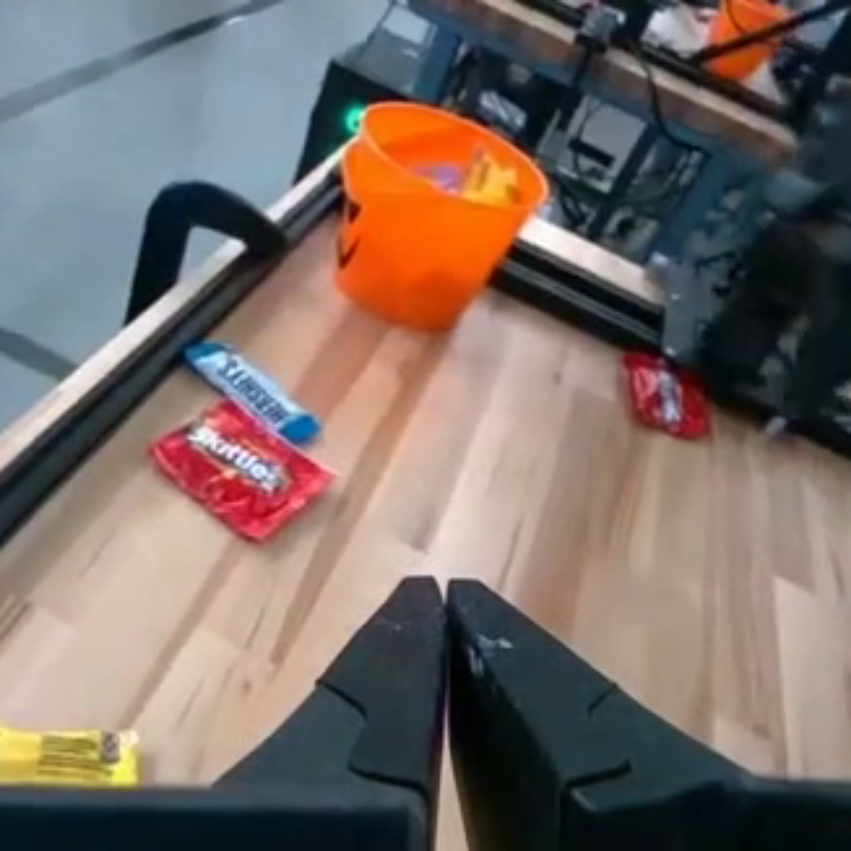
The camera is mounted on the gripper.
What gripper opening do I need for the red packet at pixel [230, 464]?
About 8.1 cm
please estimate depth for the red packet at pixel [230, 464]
About 46.3 cm
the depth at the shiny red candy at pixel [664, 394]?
About 67.3 cm
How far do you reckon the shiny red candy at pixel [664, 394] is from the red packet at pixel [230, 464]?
About 38.1 cm
